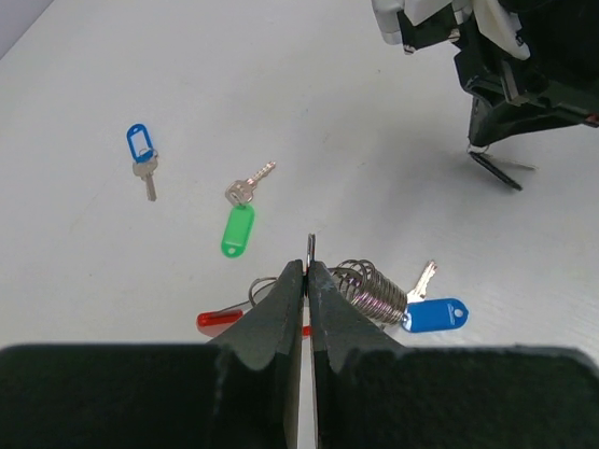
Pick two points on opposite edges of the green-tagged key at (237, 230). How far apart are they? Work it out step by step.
Real size ~ 4.7 cm
Opposite edges: (230, 257), (245, 205)
Size in the image = sqrt((245 - 230)**2 + (257 - 205)**2) = 54 px
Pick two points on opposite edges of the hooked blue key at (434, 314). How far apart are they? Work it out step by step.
Real size ~ 2.2 cm
Opposite edges: (433, 299), (436, 330)
Size in the image = sqrt((436 - 433)**2 + (330 - 299)**2) = 31 px
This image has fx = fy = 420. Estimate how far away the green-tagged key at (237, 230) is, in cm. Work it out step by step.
Distance = focal length * real size / size in the image = 420 * 4.7 / 54 = 36.6 cm
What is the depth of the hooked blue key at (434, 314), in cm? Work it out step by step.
Distance = focal length * real size / size in the image = 420 * 2.2 / 31 = 29.8 cm
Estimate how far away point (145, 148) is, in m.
0.41
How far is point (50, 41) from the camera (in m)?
0.51
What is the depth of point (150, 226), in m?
0.38
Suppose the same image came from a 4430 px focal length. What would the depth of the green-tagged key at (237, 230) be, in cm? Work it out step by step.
Distance = focal length * real size / size in the image = 4430 * 4.7 / 54 = 385.6 cm
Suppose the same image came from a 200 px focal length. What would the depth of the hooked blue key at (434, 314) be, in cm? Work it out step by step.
Distance = focal length * real size / size in the image = 200 * 2.2 / 31 = 14.2 cm
